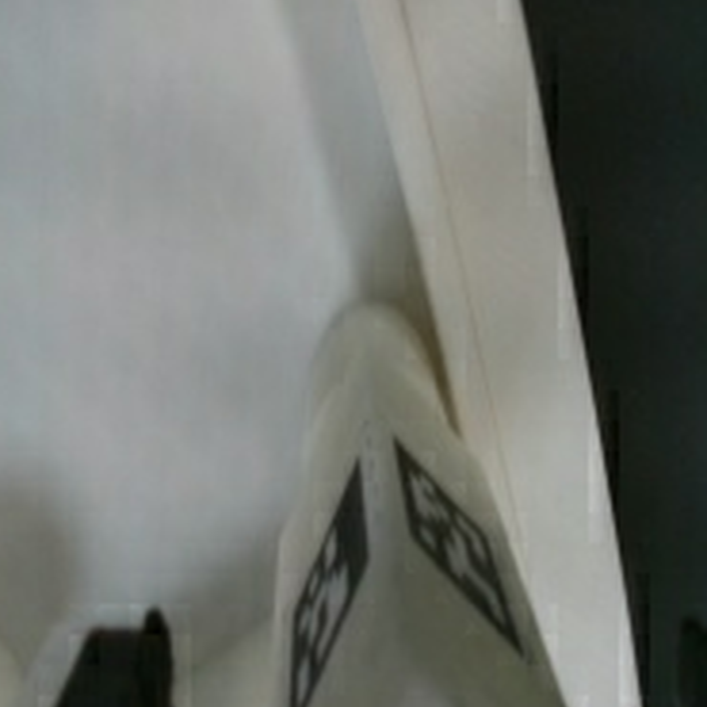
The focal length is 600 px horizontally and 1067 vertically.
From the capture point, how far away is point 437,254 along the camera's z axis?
12.4 cm

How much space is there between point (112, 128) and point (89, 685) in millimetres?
87

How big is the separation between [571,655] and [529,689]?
0.243ft

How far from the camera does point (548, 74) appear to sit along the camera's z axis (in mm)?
146

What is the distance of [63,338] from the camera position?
0.15m

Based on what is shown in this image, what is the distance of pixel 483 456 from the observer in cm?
13.3

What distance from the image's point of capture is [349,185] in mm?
146

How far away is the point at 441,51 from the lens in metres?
0.12

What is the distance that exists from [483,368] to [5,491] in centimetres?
11.8

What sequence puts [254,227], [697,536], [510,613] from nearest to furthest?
[510,613] < [254,227] < [697,536]

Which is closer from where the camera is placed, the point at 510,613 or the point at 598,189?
the point at 510,613

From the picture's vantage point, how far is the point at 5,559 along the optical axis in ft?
0.52

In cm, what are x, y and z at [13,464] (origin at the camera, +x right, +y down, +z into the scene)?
(-8.3, 1.5, 15.3)

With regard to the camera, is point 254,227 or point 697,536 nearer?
point 254,227

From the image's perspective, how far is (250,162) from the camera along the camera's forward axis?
14.4cm

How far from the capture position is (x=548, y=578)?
140 mm

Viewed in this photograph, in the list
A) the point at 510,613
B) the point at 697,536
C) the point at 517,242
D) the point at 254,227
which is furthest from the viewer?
the point at 697,536

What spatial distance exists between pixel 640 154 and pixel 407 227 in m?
0.06

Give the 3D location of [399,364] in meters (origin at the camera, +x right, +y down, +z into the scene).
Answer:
(0.010, 0.001, 0.130)

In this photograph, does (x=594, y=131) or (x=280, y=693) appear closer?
(x=280, y=693)

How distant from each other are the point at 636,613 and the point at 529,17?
10.3 cm

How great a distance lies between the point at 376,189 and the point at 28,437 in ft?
0.30

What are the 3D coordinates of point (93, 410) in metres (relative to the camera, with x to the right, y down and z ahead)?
(-0.064, 0.008, 0.152)
